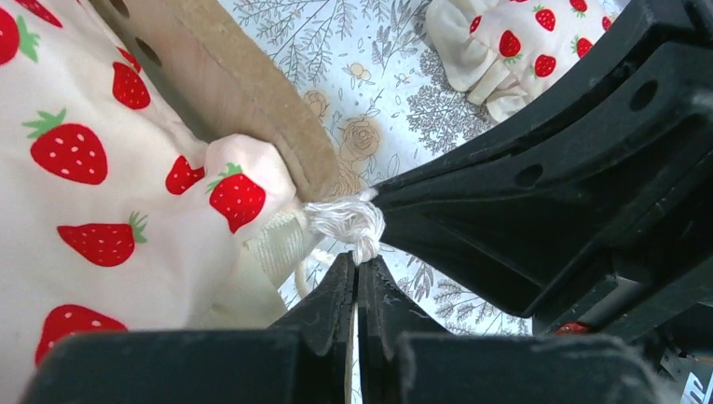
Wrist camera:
The surface at (327, 14) appears at a camera distance of twenty-nine centimetres.
The depth of the surface at (360, 135) exceeds that of the surface at (696, 162) by twenty centimetres.
The depth at the surface at (651, 233) is eleven centimetres.
The depth at the surface at (231, 166) is eleven centimetres.
The surface at (83, 62) lies at a distance from the surface at (696, 162) of about sixteen centimetres.
The distance from the surface at (545, 144) to the surface at (327, 14) is twenty-three centimetres.
